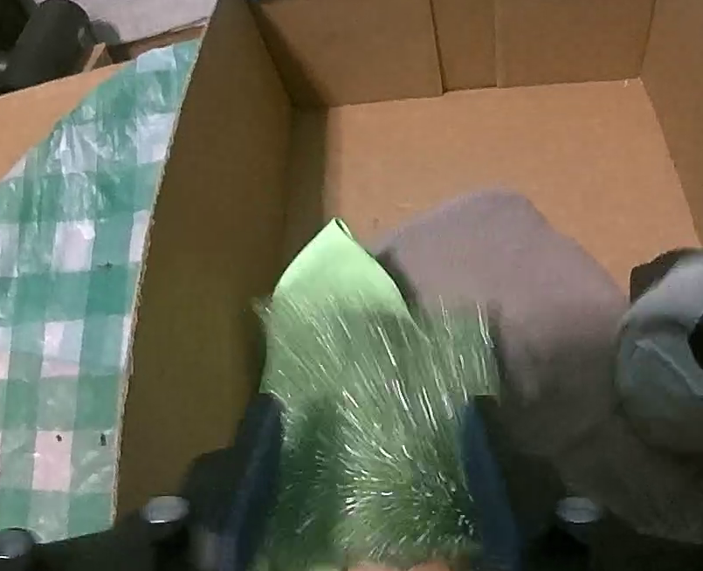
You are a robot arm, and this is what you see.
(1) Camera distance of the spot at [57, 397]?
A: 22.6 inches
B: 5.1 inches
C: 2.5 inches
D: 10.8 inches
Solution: D
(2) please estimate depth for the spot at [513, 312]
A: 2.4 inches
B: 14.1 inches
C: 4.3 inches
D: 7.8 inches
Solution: D
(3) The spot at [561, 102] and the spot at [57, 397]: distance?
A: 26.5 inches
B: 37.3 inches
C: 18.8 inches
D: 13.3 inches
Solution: D
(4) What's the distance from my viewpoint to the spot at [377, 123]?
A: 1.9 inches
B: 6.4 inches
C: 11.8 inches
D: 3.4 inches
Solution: C
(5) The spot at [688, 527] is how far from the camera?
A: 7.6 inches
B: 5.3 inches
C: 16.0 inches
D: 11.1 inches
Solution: B
